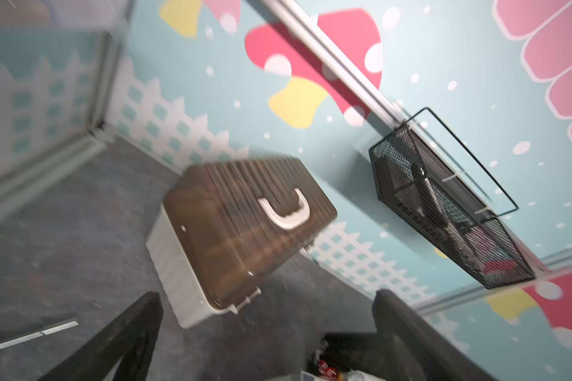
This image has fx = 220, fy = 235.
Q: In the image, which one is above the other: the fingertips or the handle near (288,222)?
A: the handle near (288,222)
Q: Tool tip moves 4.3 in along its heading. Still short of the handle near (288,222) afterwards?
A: yes
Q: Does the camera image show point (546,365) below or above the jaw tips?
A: below
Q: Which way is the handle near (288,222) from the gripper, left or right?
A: right
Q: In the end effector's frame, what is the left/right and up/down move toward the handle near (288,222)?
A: 1.3 in right, then 4.9 in down
